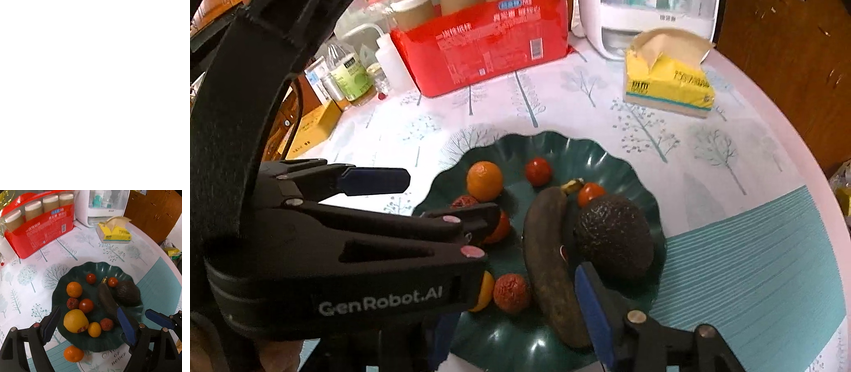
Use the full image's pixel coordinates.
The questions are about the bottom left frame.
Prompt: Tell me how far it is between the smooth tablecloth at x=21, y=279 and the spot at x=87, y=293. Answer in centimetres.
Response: Around 23.5 centimetres.

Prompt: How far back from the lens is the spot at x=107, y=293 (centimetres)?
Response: Around 20.8 centimetres.

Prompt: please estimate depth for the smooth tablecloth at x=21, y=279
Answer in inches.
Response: Around 9.4 inches.

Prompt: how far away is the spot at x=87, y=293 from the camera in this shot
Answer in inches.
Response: Around 9.3 inches.

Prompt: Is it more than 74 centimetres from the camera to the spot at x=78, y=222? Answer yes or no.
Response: No.

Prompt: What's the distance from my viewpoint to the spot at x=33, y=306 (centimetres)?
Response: Around 20.7 centimetres.

